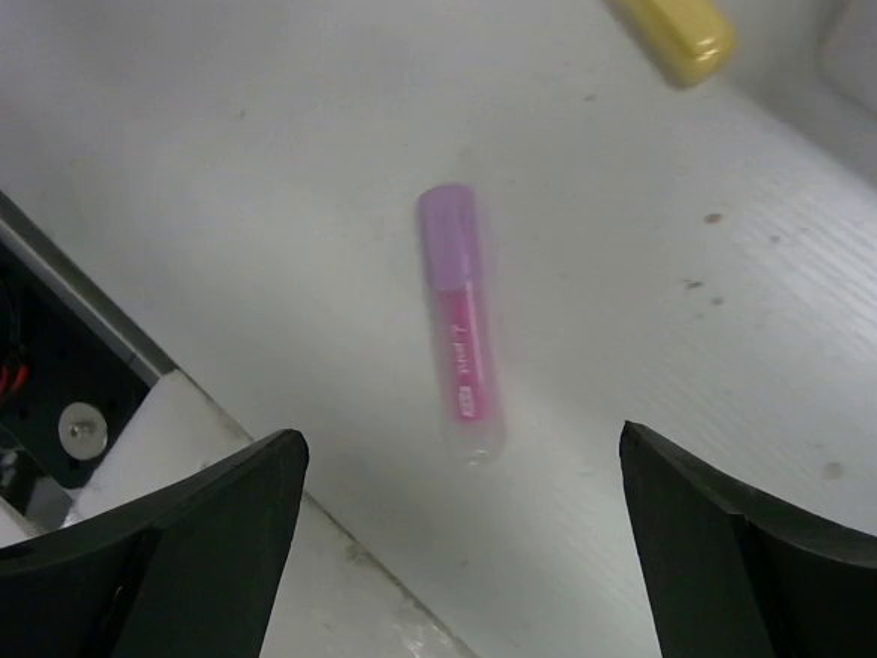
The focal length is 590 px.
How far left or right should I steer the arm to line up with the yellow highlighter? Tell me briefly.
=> From here, 8.4 cm to the right.
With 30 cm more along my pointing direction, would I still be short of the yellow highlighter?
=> no
